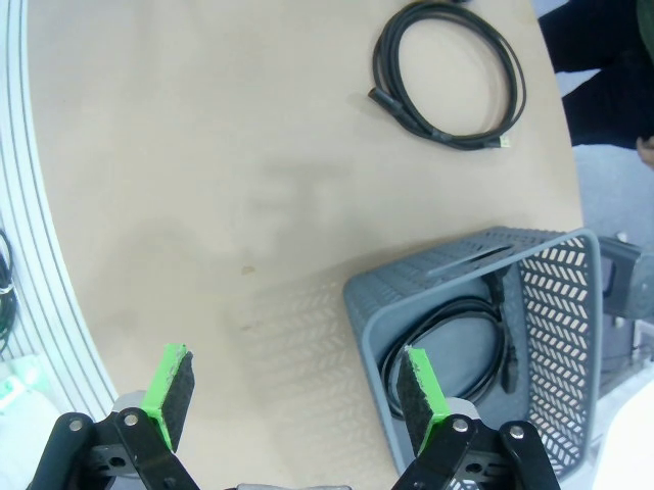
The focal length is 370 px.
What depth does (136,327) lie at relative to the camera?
341 millimetres

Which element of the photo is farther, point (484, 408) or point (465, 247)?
point (484, 408)

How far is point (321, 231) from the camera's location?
0.35 metres

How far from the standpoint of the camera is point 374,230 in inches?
14.17

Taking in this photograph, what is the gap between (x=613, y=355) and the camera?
4.923 ft

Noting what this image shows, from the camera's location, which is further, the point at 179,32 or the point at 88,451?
the point at 179,32

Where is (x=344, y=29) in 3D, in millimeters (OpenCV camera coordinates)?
(18, -221, 322)

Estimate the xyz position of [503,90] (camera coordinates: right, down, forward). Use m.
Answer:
(0.196, -0.180, 0.355)

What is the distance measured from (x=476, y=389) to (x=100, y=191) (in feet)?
1.53

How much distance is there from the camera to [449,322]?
1.262ft

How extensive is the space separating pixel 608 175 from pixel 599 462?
4.637 feet

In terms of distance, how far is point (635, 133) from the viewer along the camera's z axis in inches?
19.82

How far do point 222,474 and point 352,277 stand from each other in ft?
0.94

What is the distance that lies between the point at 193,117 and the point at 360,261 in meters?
0.21

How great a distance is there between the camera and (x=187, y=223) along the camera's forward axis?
1.091ft

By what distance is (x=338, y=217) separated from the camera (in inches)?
13.89

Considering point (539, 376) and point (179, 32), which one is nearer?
point (179, 32)

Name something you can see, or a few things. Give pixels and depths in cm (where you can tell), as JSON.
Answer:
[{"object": "tan table", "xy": [205, 152], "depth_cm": 32.5}, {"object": "grey basket", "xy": [428, 272]}]
